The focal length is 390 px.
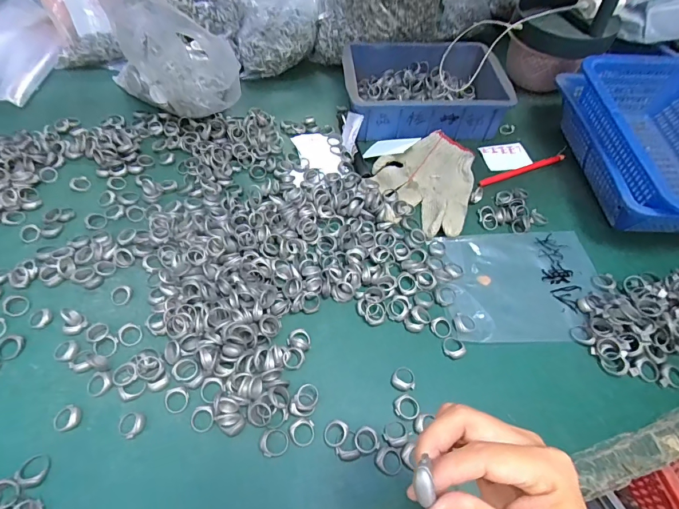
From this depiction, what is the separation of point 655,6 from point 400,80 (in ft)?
1.573

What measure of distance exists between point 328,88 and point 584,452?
0.657m

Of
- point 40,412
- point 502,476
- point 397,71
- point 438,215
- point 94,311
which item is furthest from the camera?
point 397,71

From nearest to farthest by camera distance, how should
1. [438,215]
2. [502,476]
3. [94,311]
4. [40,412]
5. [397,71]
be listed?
1. [502,476]
2. [40,412]
3. [94,311]
4. [438,215]
5. [397,71]

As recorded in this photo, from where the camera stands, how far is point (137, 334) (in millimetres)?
403

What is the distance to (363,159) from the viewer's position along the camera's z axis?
57.2cm

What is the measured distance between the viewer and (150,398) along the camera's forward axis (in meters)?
0.363

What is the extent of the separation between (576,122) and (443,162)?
0.215m

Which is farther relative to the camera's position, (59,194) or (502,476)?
(59,194)

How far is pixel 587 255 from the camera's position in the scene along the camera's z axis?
1.620 ft

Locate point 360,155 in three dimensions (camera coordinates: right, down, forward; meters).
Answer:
(0.031, -0.147, 0.576)

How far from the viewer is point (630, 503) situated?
2.471 ft

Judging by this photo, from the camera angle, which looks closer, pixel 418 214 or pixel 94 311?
pixel 94 311

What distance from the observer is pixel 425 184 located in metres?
0.549

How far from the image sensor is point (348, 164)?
1.866 feet

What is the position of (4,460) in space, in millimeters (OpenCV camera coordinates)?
(-286, 175, 331)

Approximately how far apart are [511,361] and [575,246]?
202 millimetres

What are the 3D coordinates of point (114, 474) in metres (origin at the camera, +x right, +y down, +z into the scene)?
(-0.191, 0.187, 0.329)

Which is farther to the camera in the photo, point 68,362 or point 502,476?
point 68,362

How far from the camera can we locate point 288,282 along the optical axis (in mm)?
435

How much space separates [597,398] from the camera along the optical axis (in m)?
0.388

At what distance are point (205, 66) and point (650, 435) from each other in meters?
0.711

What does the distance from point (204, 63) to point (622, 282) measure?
0.644 meters
